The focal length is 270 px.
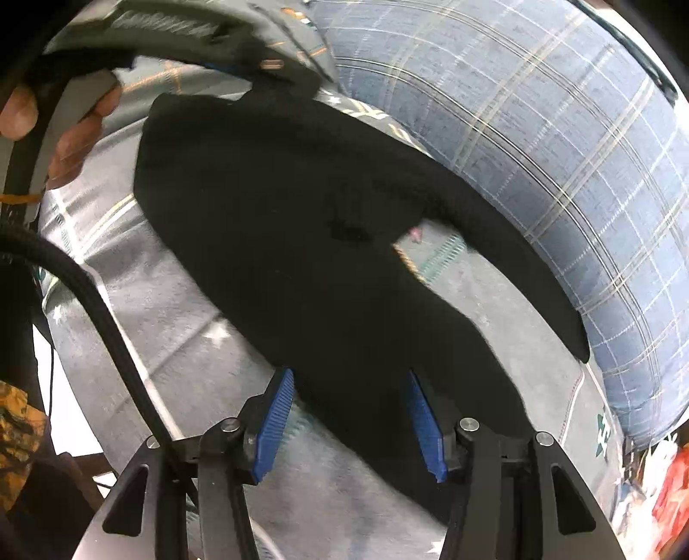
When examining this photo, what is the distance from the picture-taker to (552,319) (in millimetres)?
241

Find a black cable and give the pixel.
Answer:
(99,319)

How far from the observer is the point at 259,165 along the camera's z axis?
186 millimetres

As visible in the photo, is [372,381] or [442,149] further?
[442,149]

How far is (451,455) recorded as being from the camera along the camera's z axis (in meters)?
0.066

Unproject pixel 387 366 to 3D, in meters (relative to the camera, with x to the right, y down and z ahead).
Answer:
(0.025, 0.037, 0.154)

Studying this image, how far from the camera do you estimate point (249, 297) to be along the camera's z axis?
0.509 ft

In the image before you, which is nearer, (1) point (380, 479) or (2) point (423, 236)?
(1) point (380, 479)

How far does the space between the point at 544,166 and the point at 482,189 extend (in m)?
0.105

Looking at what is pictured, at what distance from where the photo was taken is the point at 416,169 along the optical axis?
0.228 meters

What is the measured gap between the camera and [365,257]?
17.9 centimetres

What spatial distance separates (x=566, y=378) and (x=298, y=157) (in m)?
0.364

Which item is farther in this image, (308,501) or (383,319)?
(383,319)

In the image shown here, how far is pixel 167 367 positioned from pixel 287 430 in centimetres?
8.2

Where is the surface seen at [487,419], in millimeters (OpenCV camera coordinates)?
(98, 79, 153)

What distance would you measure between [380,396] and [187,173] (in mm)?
221

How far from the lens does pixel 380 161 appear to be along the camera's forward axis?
21.9 centimetres

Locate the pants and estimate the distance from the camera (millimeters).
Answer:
[302,240], 172 millimeters

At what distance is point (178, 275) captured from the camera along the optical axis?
5.92 inches
